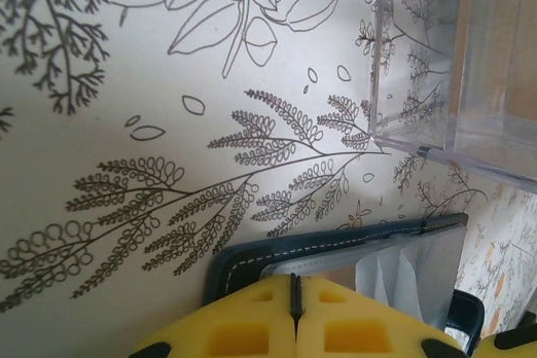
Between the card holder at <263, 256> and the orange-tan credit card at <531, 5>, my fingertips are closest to the card holder.
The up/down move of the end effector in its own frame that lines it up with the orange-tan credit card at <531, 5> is 0.060 m up.
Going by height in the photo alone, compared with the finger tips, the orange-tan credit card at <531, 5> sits higher.
